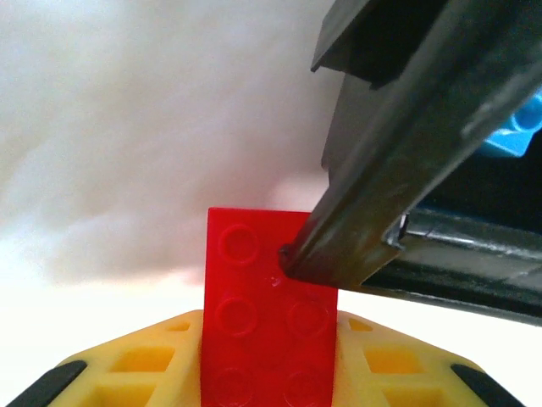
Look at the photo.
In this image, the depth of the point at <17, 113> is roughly 10 cm.
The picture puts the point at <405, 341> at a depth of 7 cm.
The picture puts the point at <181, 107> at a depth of 11 cm.
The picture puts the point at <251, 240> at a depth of 8 cm.
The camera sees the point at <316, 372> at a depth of 8 cm.
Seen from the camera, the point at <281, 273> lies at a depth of 8 cm.
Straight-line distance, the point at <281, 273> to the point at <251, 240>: 1 cm.
